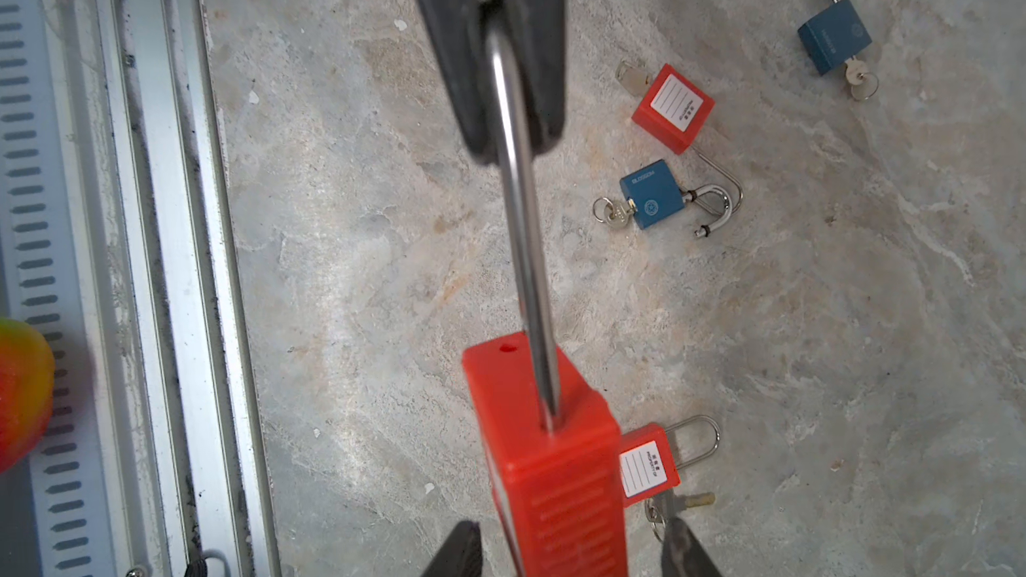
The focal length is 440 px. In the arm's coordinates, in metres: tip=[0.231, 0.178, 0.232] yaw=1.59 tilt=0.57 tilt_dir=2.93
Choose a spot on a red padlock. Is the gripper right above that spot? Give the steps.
Red padlock: at (571, 544)
Where the gripper would land: (554, 548)
Gap right in the image ≈ -0.001 m
Gap up in the image ≈ 0.009 m
Image right, in the arm's axes = (cos(yaw), sin(yaw)) = (cos(1.59), sin(1.59)) = (-0.019, 1.000)
Image up, in the arm's axes = (-sin(yaw), cos(yaw)) = (-1.000, -0.019)
Move = gap right * image right + gap up * image up = -0.001 * (-0.019, 1.000) + 0.009 * (-1.000, -0.019) = (-0.009, -0.001) m
Goal = tip + move = (0.231, 0.178) + (-0.009, -0.001) = (0.222, 0.177) m
Distance to move = sqrt((-0.009)^2 + (-0.001)^2) = 0.009 m
Lined up (within 0.02 m)? 0.009 < 0.02, so yes
